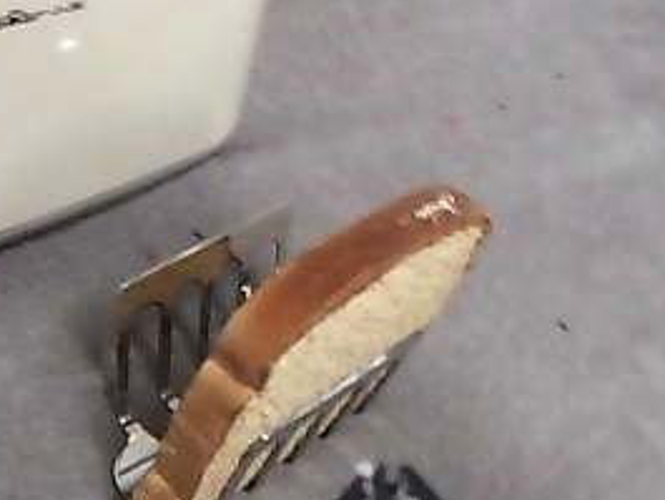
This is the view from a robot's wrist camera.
Now find how far the bread at column 312, row 345 is from the rack at column 181, row 330. (Unit: inches) Round it. Just the number.
Answer: 6
What is the depth value of the bread at column 312, row 345? (Unit: inches) Round it. Just the number.
Answer: 13
How far off is the rack at column 181, row 330 from whoever took this picture? (Unit: inches) Round it. Just the number.
Answer: 18
The surface at column 46, row 146 is how far from the camera? (Unit: inches) Round it. Just the number.
Answer: 17
Can you tell if the surface at column 174, row 162 is closer to the camera than the surface at column 166, row 471? Return a boolean.
Answer: false
Does the surface at column 48, row 76 or the surface at column 493, row 202 sit farther from the camera?
Answer: surface at column 493, row 202
Can you tell how far the surface at column 196, row 448 is from the camera? (Unit: inches) Round it. Just the number.
Answer: 13
